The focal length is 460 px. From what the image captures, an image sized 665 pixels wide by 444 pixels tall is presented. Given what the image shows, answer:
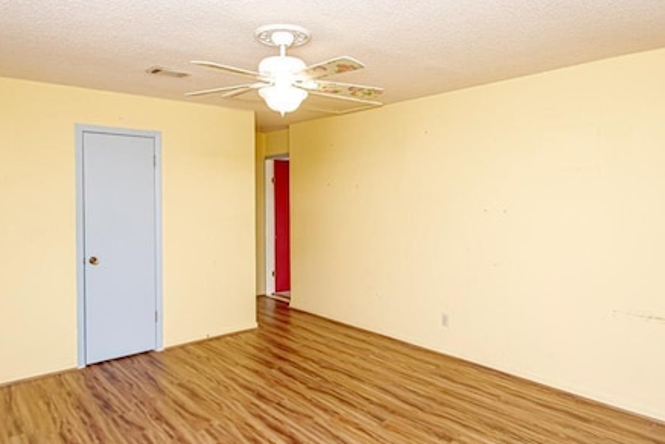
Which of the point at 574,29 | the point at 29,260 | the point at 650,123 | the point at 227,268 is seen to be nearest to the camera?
the point at 574,29

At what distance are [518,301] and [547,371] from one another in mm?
566

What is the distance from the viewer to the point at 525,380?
3.83 meters

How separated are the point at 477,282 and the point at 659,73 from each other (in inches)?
80.9

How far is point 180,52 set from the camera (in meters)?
2.91

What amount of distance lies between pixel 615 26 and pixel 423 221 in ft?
7.73

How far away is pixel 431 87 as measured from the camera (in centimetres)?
405

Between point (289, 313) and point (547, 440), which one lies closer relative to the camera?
point (547, 440)

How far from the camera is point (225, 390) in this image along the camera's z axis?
11.8 feet

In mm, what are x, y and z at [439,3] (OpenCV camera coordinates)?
(514, -1064, 2216)

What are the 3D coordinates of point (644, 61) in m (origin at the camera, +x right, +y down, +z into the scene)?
(2.08, -1.08, 3.12)

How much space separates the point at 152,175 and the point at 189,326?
1.60 m

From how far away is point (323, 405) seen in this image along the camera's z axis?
11.1ft

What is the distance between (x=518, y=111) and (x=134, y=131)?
3.42 m

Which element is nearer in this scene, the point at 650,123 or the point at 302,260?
the point at 650,123

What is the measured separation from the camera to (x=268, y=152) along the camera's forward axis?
22.2ft

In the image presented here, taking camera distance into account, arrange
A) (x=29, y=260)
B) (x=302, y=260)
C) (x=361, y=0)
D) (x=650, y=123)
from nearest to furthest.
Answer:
(x=361, y=0) → (x=650, y=123) → (x=29, y=260) → (x=302, y=260)

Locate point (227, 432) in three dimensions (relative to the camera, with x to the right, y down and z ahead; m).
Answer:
(-0.68, 1.35, 2.96)

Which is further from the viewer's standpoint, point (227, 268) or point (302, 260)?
point (302, 260)

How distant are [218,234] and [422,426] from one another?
288 cm

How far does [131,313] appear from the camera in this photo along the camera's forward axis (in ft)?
14.2

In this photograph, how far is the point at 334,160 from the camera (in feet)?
18.0

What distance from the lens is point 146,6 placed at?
7.16 feet
